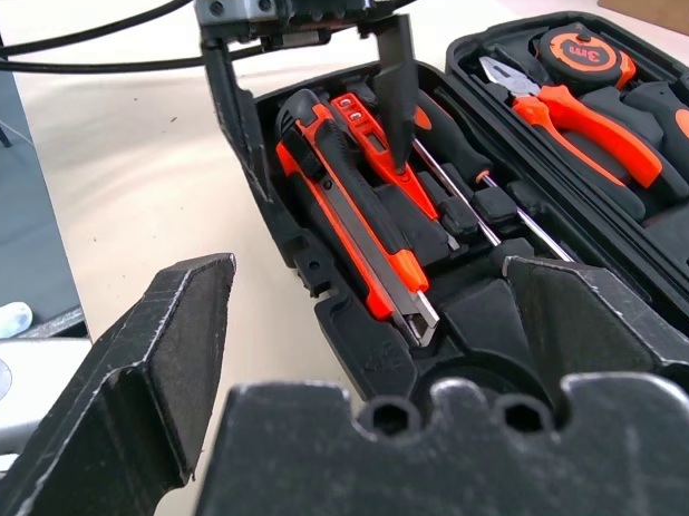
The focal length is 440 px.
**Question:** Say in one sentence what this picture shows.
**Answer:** A black gripper is positioned over an open case of orange and black hand tools on a pale table.

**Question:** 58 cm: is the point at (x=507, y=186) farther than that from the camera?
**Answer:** No

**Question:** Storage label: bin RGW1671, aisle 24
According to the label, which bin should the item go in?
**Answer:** Bin RGW1671

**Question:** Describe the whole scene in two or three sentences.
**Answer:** An open black tool case lies on a light-coloured table, holding orange and black hand tools such as a cutter, pliers and a tape measure. Black gripper parts fill the lower edge of the view, and another dark mechanical part with black cables reaches in from the top.

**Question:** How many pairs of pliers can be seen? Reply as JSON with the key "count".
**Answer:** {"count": 1}

